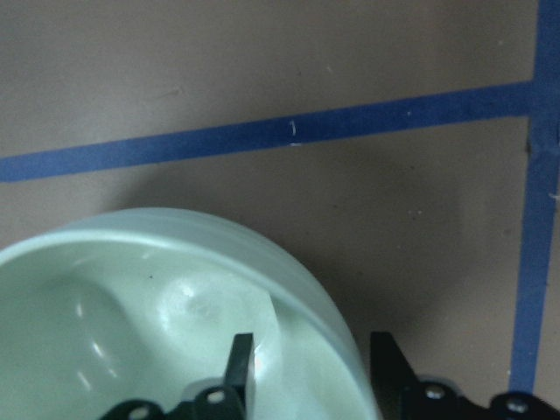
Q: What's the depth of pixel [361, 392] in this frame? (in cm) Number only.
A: 10.5
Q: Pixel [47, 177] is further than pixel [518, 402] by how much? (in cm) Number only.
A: 5.5
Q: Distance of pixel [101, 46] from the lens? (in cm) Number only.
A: 13.3
